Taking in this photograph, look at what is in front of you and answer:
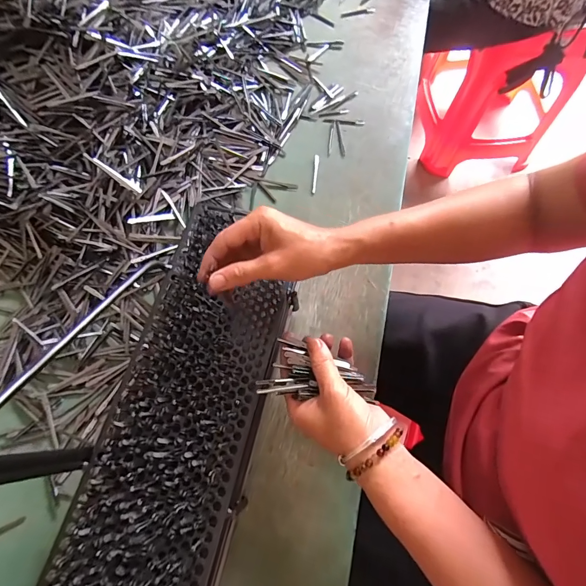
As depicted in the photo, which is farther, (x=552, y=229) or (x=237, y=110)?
(x=237, y=110)

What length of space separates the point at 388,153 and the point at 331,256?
31.9cm

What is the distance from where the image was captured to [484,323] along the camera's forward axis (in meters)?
0.455

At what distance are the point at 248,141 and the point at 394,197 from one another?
0.793ft

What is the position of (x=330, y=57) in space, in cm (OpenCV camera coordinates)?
(6.9, -42.5, 61.0)

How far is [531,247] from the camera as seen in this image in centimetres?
36.3

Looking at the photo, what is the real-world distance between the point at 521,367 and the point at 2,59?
75.1 cm

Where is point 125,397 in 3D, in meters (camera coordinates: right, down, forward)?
(-0.164, 0.102, 0.363)

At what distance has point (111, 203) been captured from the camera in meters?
0.477

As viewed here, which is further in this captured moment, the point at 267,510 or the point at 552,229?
the point at 267,510

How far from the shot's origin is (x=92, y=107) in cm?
49.7

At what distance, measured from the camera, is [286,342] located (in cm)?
36.1

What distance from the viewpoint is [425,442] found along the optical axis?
0.465 m

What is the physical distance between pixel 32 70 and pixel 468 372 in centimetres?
70.7

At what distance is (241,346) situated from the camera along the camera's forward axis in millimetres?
385

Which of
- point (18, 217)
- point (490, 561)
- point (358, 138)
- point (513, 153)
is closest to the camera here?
point (490, 561)

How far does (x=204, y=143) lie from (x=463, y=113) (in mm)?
905

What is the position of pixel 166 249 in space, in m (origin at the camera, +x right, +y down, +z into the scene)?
(-0.173, -0.061, 0.490)

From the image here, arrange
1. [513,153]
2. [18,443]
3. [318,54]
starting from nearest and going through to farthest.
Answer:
[18,443]
[318,54]
[513,153]

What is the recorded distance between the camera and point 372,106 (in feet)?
1.900

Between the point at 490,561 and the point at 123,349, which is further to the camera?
the point at 123,349

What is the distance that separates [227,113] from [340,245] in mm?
379

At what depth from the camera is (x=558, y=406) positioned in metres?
0.243
